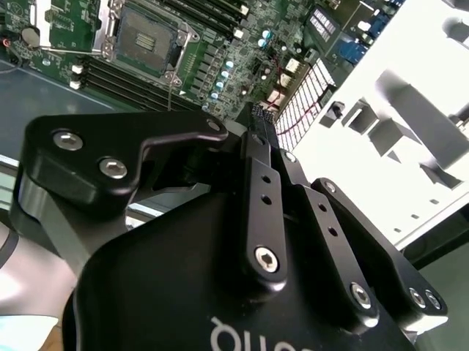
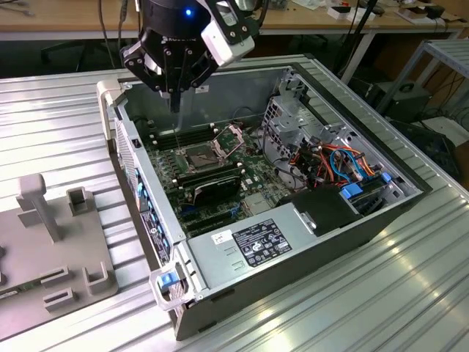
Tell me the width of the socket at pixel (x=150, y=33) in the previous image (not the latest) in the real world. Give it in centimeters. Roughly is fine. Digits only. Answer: 6
